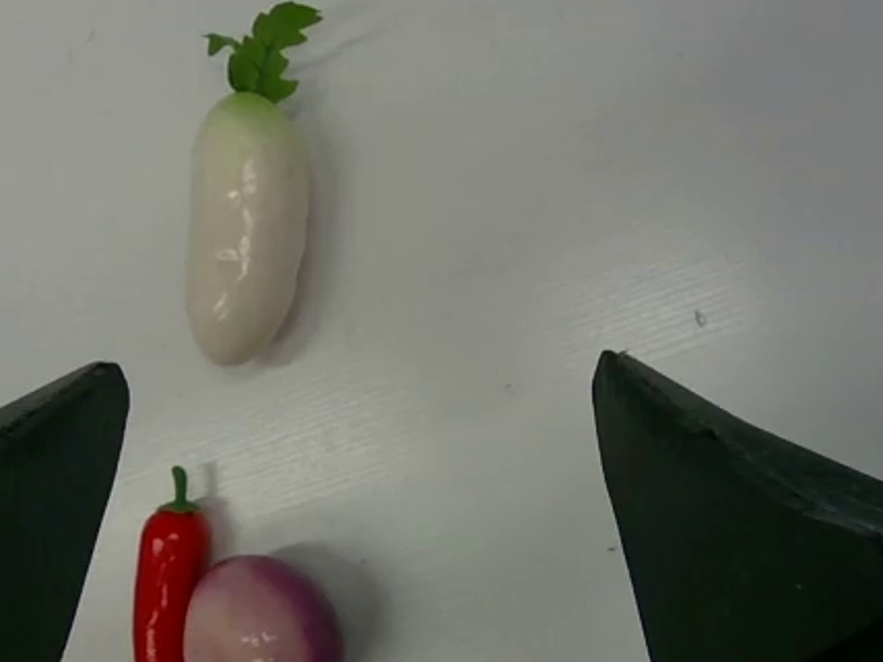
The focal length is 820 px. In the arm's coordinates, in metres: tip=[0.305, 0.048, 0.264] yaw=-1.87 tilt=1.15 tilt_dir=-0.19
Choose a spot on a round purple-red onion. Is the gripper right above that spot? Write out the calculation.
Round purple-red onion: pixel (265, 648)
Going straight down, the gripper lands at: (507, 445)
Error right in the picture ≈ -0.091 m
Error up in the picture ≈ -0.078 m
Picture right, in the arm's axes = (cos(yaw), sin(yaw)) = (cos(-1.87), sin(-1.87)) = (-0.295, -0.956)
Picture up, in the arm's axes = (-sin(yaw), cos(yaw)) = (0.956, -0.295)
Move = error right × picture right + error up × picture up = -0.091 × (-0.295, -0.956) + (-0.078) × (0.956, -0.295) = (-0.048, 0.110) m
Target = tip + move = (0.305, 0.048) + (-0.048, 0.110) = (0.257, 0.158) m
Length of the move = √((-0.048)² + 0.110²) = 0.120 m
Lined up (within 0.02 m)? 0.120 ≥ 0.02, so no
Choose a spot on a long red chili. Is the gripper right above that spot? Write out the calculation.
Long red chili: pixel (178, 537)
Going straight down, the gripper lands at: (507, 445)
Error right in the picture ≈ -0.150 m
Error up in the picture ≈ -0.039 m
Picture right, in the arm's axes = (cos(yaw), sin(yaw)) = (cos(-1.87), sin(-1.87)) = (-0.295, -0.956)
Picture up, in the arm's axes = (-sin(yaw), cos(yaw)) = (0.956, -0.295)
Move = error right × picture right + error up × picture up = -0.150 × (-0.295, -0.956) + (-0.039) × (0.956, -0.295) = (0.007, 0.155) m
Target = tip + move = (0.305, 0.048) + (0.007, 0.155) = (0.312, 0.203) m
Length of the move = √(0.007² + 0.155²) = 0.155 m
Lined up (within 0.02 m)? 0.155 ≥ 0.02, so no
